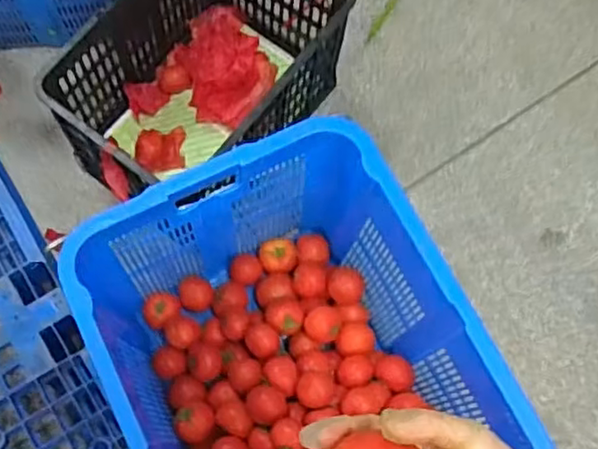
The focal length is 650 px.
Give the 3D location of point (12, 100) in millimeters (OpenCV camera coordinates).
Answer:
(-595, -257, 1321)

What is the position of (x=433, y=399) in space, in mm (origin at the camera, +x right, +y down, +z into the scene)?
(214, 283, 1057)

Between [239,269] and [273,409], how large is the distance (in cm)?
30.0

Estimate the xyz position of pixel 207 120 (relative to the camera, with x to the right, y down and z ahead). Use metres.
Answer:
(-0.189, -0.208, 1.340)

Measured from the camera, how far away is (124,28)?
3.962 feet

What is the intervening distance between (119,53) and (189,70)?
0.519ft

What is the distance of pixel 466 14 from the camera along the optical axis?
4.905 feet

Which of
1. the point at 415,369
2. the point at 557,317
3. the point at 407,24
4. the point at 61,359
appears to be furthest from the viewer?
the point at 407,24

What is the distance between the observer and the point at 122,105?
1.346m

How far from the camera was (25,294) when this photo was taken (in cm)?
105.0

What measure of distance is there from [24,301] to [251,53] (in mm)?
657

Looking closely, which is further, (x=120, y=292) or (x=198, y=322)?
(x=198, y=322)

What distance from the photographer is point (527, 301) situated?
127.1cm

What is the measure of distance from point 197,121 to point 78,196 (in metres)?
0.290

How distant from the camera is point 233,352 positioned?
1.128 m

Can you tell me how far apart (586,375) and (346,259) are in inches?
19.27

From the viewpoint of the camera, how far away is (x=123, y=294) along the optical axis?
1071 mm

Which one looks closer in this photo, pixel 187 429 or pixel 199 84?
pixel 187 429

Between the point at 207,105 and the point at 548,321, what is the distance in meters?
0.776

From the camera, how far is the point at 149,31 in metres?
1.278

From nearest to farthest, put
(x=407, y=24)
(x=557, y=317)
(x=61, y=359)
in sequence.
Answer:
(x=61, y=359), (x=557, y=317), (x=407, y=24)

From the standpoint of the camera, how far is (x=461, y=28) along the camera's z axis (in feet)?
4.862

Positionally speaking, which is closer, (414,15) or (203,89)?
(203,89)
